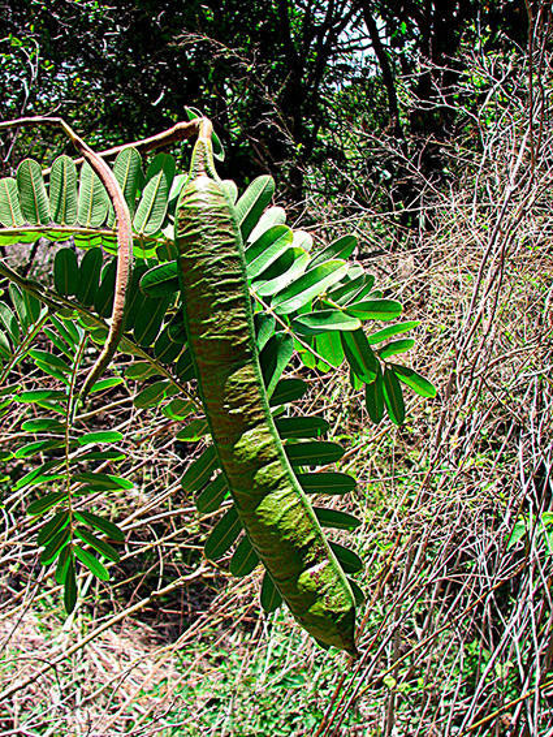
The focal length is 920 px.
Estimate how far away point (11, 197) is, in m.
0.59
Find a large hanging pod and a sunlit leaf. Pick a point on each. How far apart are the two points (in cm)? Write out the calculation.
Large hanging pod: pixel (250, 410), depth: about 47.5 cm
Sunlit leaf: pixel (155, 195), depth: about 57.6 cm
Difference across the image: about 14.4 cm
Depth difference = 57.6 - 47.5 = 10.1 cm
Distance = sqrt(difference across the image^2 + depth difference^2) = sqrt(14.4^2 + 10.1^2) = 17.6 cm
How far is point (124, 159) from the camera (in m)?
0.59
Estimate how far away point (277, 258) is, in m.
0.56
